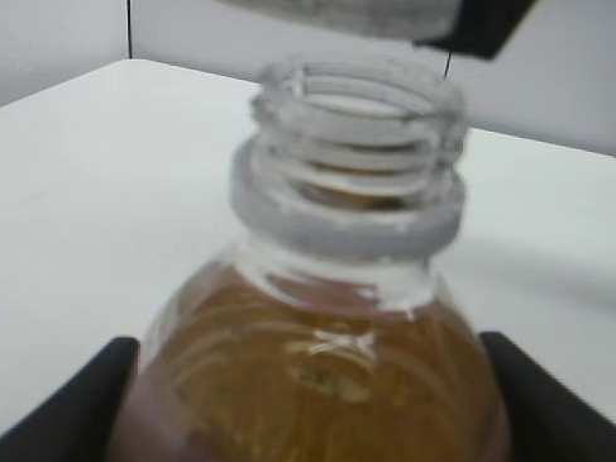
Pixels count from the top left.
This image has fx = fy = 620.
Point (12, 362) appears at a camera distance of 299 mm.
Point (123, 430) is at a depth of 105 mm.
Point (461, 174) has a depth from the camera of 523 mm.
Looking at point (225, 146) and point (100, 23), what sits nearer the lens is point (225, 146).
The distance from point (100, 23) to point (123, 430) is 668 mm.
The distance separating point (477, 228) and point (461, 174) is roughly 80 mm.
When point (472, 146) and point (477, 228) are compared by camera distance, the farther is point (472, 146).
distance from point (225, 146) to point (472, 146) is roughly 233 mm
